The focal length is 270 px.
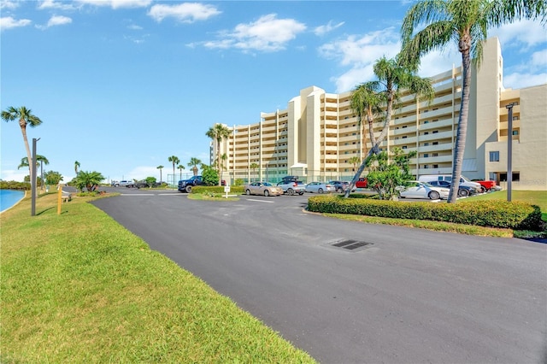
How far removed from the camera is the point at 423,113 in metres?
52.2

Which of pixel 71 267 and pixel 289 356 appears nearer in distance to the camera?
pixel 289 356

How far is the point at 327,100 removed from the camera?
68.3m

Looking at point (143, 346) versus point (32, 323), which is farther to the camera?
point (32, 323)

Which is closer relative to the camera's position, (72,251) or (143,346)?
(143,346)

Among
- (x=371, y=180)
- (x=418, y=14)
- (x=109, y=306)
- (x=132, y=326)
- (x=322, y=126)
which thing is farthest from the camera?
(x=322, y=126)

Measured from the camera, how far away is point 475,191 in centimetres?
2392

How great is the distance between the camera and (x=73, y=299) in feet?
13.1

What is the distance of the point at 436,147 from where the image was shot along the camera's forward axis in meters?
48.9

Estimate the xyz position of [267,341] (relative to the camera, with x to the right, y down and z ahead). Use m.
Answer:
(-0.06, 1.68, 2.83)

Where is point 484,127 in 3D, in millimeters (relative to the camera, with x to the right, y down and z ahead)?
(31569, -8132, 40281)

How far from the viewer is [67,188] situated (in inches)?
1208

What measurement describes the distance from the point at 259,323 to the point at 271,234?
5608 millimetres

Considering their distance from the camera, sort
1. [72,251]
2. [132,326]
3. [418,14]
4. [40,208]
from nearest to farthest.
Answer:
[132,326] → [72,251] → [418,14] → [40,208]

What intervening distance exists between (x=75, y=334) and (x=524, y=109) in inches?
1895

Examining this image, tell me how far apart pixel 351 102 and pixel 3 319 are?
57.6 feet

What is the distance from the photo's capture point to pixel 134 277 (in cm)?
463

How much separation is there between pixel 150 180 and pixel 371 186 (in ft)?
164

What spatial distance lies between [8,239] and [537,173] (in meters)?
46.1

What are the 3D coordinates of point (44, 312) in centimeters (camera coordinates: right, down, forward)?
(-314, 179, 370)

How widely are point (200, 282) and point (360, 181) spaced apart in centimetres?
3020

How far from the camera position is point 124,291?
411cm

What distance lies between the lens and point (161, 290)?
13.4ft
